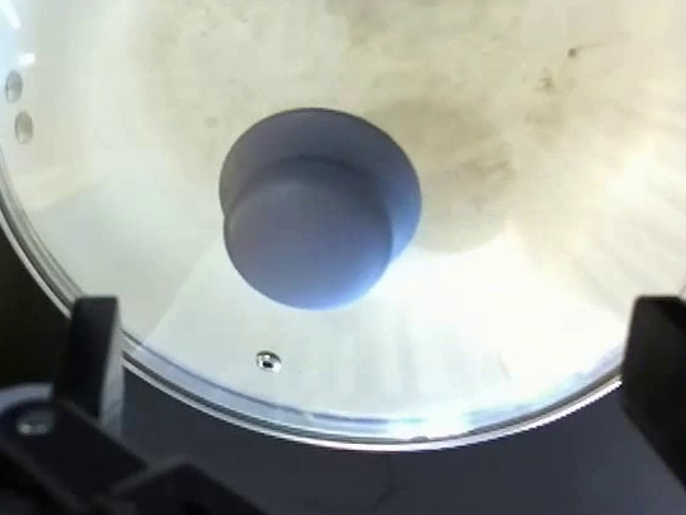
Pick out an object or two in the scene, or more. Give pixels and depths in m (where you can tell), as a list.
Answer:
- rounded grey knob (316, 207): 0.278 m
- clear pan lid (375, 48)

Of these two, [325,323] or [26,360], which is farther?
[26,360]

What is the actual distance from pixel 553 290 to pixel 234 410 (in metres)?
0.139

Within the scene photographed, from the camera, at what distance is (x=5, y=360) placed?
1.734ft

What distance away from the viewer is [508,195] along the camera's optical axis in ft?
1.343

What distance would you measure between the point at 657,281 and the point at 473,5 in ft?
0.395

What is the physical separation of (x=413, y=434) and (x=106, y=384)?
0.869ft

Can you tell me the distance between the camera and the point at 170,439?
54.7cm

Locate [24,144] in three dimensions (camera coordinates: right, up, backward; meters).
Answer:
(-0.127, 0.045, -0.357)

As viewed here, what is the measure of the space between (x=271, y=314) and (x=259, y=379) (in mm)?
27

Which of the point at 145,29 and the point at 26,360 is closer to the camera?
the point at 145,29

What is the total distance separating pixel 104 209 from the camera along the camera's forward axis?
39.4cm

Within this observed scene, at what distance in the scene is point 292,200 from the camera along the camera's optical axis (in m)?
0.277

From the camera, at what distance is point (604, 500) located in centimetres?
52.0

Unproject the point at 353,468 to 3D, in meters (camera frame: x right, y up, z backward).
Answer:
(0.005, -0.120, -0.537)

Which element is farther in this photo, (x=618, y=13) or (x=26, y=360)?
(x=26, y=360)

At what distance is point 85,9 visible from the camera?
36.5 cm

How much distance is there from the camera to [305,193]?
0.909 feet
